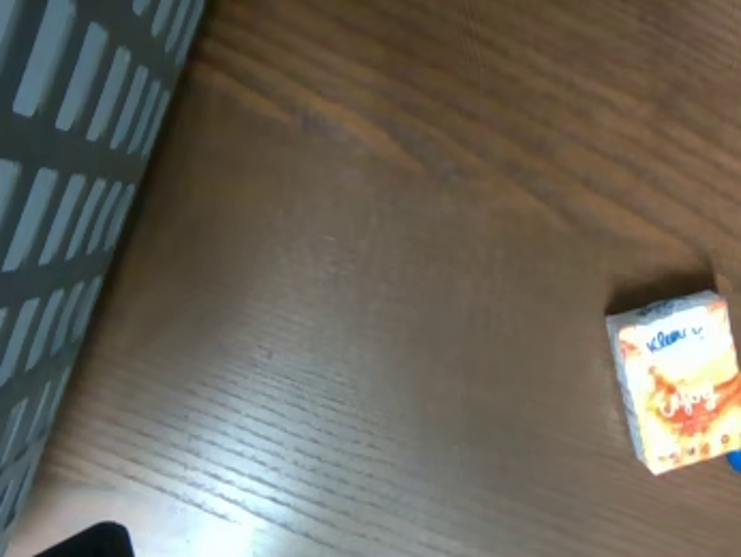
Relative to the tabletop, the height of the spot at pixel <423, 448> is 0.0 cm.
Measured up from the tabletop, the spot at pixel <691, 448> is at 2.9 cm.
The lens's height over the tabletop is 32.3 cm.
